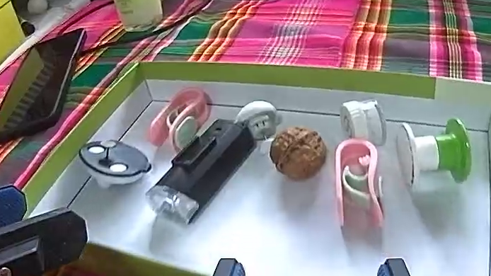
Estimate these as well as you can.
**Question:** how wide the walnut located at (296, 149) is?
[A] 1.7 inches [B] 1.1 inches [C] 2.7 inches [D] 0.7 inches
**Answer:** B

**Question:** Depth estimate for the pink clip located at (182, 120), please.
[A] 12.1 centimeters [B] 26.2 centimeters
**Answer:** B

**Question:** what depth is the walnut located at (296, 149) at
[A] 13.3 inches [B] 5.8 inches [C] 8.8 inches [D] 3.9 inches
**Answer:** C

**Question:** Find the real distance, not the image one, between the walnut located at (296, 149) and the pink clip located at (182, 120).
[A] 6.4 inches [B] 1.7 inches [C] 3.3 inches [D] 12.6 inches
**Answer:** C

